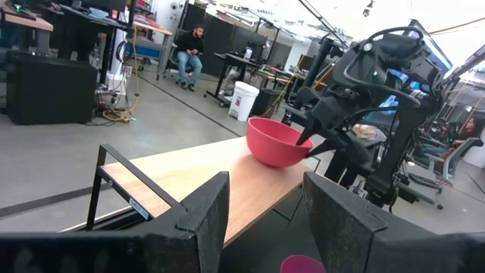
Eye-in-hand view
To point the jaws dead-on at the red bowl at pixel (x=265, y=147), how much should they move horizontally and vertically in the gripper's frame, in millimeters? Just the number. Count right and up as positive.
30, -129
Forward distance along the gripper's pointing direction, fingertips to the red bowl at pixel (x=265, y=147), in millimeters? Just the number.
360
